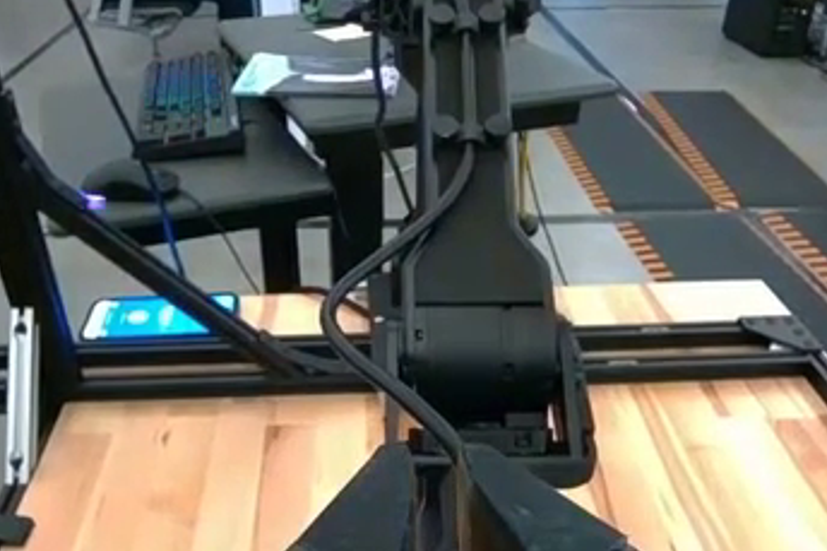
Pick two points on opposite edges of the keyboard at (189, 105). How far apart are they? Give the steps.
True size: about 13.7 cm
Endpoints: (140, 111), (233, 100)
Size in pixels = sqrt((233 - 140)^2 + (111 - 100)^2) = 94 px
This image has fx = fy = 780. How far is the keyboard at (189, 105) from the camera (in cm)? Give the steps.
Depth = focal length * true size / size in pixels = 780 * 13.7 / 94 = 113.7 cm
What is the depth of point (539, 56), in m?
1.203
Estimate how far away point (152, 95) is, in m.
1.197
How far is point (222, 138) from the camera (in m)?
1.059
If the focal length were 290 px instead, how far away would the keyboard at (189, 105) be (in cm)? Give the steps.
Depth = focal length * true size / size in pixels = 290 * 13.7 / 94 = 42.3 cm
